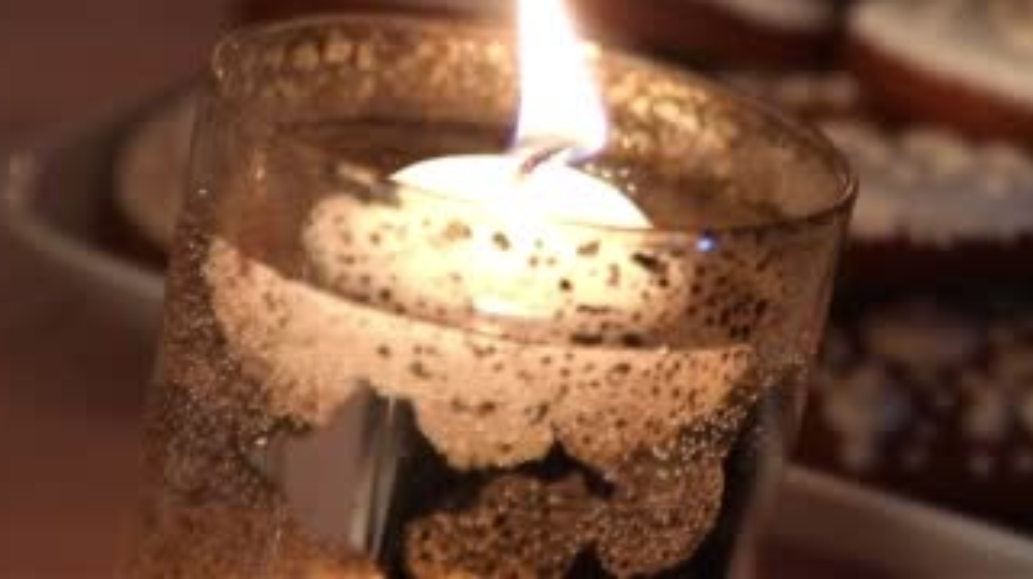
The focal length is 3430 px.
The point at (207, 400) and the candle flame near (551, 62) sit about 5 cm from each other.
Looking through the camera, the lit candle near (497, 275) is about 31 cm away.
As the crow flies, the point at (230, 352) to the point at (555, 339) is 3 cm.
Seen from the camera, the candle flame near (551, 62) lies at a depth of 35 cm.
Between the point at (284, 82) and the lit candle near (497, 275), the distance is 4 cm.
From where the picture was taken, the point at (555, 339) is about 32 cm away.
